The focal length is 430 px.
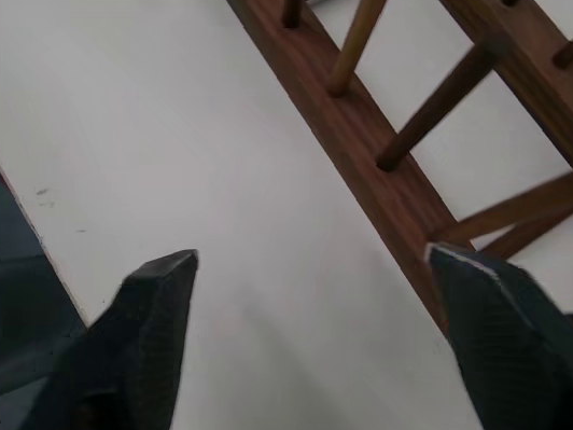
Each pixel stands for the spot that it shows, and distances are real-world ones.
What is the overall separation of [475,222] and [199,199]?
0.349 feet

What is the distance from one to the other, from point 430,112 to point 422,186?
4.6 cm

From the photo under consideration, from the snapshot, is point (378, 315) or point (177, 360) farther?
point (378, 315)

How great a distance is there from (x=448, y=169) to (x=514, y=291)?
0.427 feet

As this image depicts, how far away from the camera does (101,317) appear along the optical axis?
0.069 meters

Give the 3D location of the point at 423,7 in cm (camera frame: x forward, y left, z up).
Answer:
(21.1, -6.7, 10.2)

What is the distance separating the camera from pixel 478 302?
8.0cm

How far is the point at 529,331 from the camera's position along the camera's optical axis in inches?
2.62

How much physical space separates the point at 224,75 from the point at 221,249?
81 millimetres

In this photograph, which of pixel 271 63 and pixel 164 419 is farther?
pixel 271 63

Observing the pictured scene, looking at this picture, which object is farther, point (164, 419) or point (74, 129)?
point (74, 129)

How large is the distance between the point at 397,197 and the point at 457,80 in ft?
0.202

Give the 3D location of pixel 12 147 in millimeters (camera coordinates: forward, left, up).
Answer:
(176, 116, 29)

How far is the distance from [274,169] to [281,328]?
67mm

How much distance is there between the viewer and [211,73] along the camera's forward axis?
0.639 ft

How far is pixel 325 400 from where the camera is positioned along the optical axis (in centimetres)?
16.4

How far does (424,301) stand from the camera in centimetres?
17.6

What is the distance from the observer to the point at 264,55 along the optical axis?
0.199 meters

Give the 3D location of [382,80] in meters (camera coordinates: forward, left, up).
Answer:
(0.203, -0.045, 0.063)

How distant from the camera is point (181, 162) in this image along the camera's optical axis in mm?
182

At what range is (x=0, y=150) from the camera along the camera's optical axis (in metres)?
0.175
